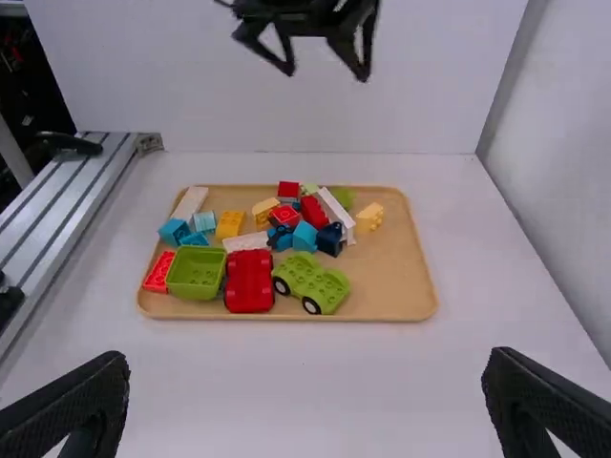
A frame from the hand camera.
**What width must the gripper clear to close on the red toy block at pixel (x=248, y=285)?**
0.05 m

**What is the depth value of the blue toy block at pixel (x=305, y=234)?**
0.53 m

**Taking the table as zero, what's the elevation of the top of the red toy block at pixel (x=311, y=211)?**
0.04 m

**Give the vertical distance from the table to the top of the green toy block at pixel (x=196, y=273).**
0.05 m

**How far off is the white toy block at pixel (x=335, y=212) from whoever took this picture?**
0.54 m

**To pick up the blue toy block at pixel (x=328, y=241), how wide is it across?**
0.03 m

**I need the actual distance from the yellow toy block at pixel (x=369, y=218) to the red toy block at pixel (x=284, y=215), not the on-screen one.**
0.13 m

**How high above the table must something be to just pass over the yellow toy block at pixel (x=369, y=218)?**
0.03 m

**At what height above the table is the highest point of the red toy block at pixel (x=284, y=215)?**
0.03 m

